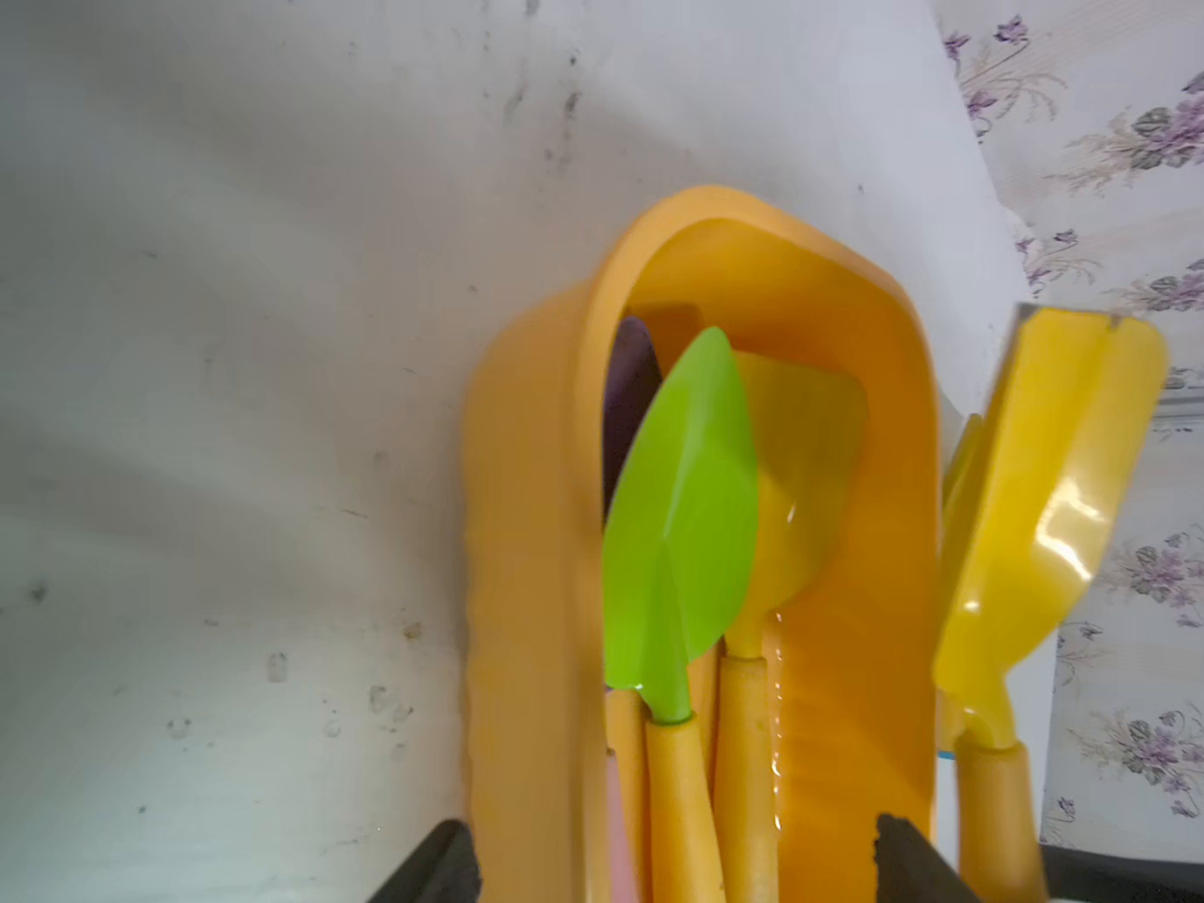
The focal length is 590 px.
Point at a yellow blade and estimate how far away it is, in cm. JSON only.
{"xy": [1027, 517], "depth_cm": 14.8}
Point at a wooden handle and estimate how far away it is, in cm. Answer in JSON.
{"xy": [747, 835], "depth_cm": 21.2}
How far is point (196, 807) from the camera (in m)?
0.111
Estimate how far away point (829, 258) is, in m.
0.155
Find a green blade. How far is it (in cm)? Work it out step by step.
Pixel: (683, 507)
Edge pixels: (653, 719), (709, 328)
Span in the image = √((709 − 653)² + (719 − 328)²) = 395 px
Physical span ≈ 11.1 cm
Distance = focal length × physical span / span in the image = 590 × 11.1 / 395 = 16.6 cm
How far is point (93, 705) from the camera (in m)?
0.100
